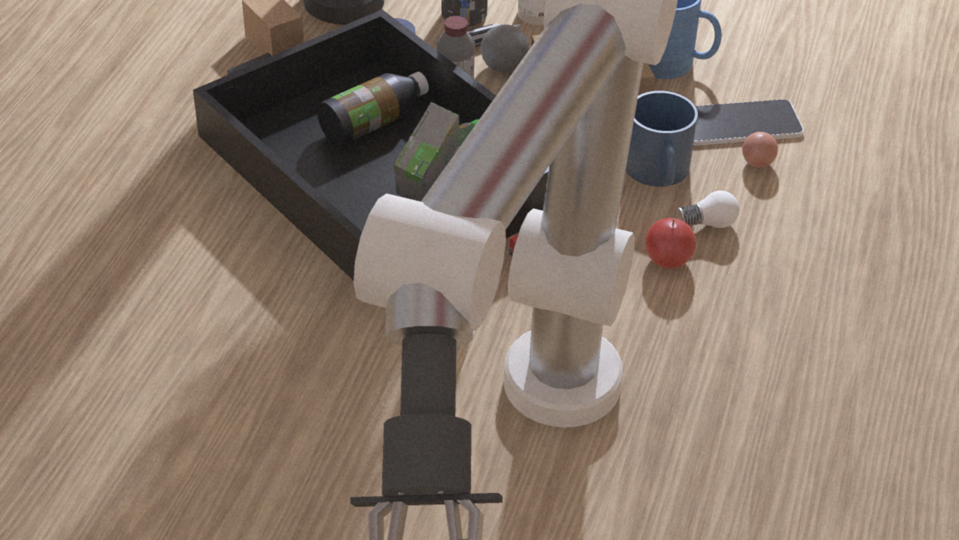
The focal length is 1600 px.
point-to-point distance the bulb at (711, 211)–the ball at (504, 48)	0.40 metres
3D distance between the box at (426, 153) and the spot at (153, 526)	0.53 metres
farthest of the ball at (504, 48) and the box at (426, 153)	The ball
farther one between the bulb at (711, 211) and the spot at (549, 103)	The bulb at (711, 211)
